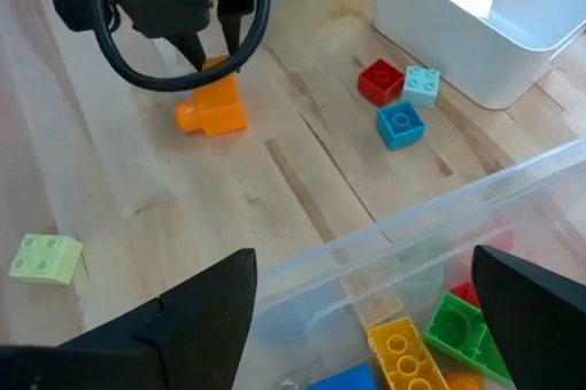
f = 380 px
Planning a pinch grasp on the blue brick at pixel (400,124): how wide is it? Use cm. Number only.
3.7
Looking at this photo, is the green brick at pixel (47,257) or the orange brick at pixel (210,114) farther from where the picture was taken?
orange brick
